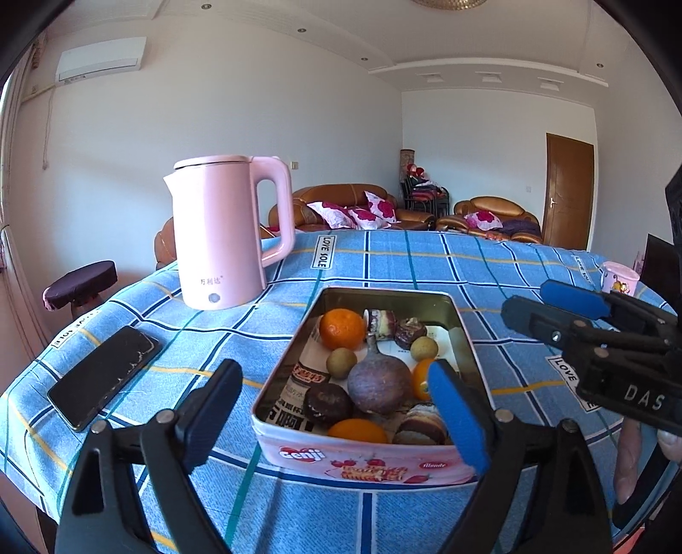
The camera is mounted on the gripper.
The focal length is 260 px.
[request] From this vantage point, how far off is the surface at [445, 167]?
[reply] 3.74 metres
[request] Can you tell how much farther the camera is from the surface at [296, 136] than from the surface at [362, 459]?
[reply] 2.40 metres
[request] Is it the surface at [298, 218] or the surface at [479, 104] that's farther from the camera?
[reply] the surface at [479, 104]
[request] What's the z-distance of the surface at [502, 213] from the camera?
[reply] 3.07 metres
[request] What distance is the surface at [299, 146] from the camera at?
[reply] 2.61 metres
